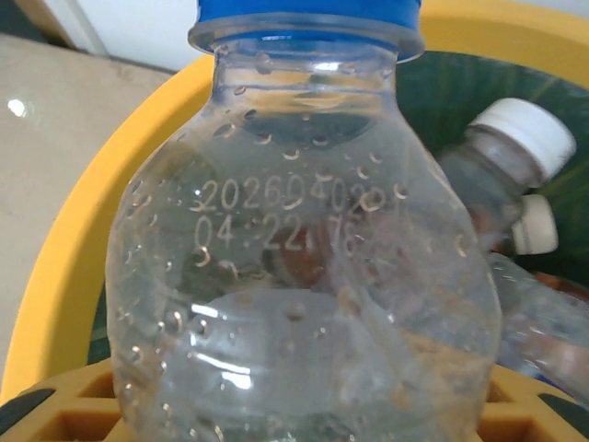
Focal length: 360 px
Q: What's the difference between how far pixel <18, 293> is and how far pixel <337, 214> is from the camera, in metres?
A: 0.356 m
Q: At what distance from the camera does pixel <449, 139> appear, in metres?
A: 0.203 m
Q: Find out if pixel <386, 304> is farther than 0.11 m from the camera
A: no
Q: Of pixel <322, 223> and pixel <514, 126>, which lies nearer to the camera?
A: pixel <322, 223>
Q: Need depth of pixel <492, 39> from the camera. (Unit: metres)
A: 0.155 m
